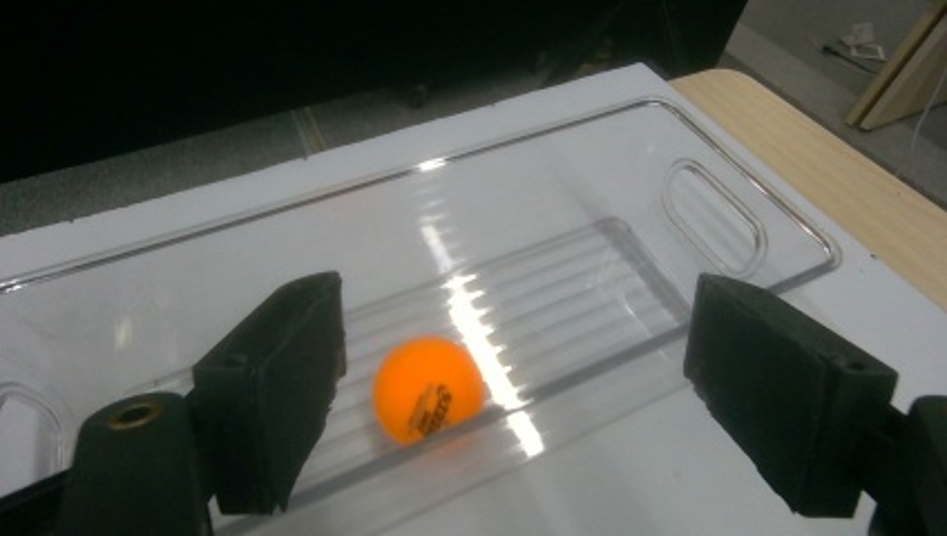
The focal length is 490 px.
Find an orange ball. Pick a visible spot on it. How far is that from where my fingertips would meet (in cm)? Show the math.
Where the fingertips would meet: pixel (511, 296), depth: about 11.2 cm
Orange ball: pixel (429, 383), depth: about 16.3 cm
Ahead = object depth - fingertip depth = 16.3 - 11.2 = 5.1 cm
Right of the fingertips: about -2.3 cm
Down from the fingertips: about 3.2 cm
Distance = sqrt(ahead^2 + right^2 + down^2) = sqrt(5.1^2 + (-2.3)^2 + 3.2^2) = 6.4 cm
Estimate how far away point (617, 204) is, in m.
0.253
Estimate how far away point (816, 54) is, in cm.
162.0
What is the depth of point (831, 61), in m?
1.596
